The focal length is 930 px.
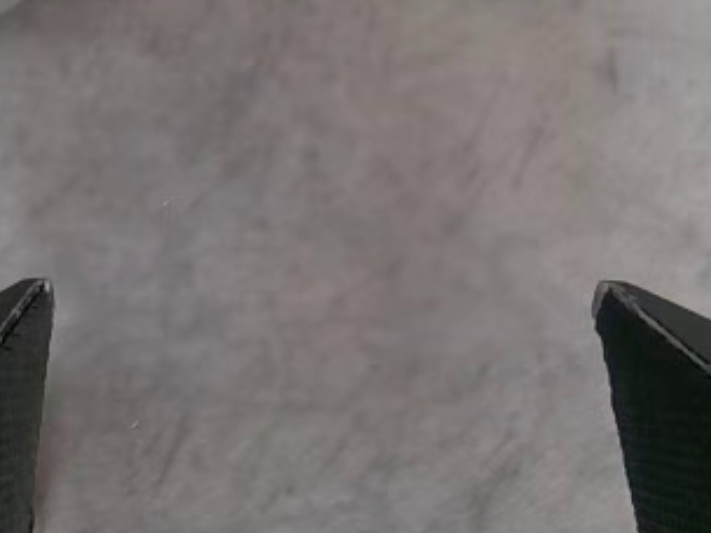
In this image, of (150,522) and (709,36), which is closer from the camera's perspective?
(150,522)

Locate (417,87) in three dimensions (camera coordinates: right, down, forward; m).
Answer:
(0.011, -0.031, 0.161)

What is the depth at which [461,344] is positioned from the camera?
150mm

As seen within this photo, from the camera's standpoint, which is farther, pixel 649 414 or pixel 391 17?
pixel 391 17

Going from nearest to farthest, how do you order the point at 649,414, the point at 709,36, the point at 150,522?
the point at 649,414, the point at 150,522, the point at 709,36

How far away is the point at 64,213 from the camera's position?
143 millimetres

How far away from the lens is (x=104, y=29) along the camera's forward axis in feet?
0.502

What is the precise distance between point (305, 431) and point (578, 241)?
5.5 centimetres

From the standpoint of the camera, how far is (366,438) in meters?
0.144

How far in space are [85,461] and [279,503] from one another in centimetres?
2.9

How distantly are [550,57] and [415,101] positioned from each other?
2.7cm

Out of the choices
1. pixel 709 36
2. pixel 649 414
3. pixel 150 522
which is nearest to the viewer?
pixel 649 414

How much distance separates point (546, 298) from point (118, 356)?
68 millimetres

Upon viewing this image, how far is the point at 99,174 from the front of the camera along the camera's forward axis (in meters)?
0.146

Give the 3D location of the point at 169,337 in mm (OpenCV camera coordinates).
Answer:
(-29, 11, 142)

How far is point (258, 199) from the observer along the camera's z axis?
150 millimetres

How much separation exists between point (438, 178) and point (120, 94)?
5.5 cm

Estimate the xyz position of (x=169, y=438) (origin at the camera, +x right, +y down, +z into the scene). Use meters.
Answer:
(-0.028, 0.025, 0.139)

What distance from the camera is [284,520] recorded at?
0.139 m

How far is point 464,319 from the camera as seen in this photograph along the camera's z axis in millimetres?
151

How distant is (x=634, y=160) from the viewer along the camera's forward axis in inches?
6.47

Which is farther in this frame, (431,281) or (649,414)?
(431,281)
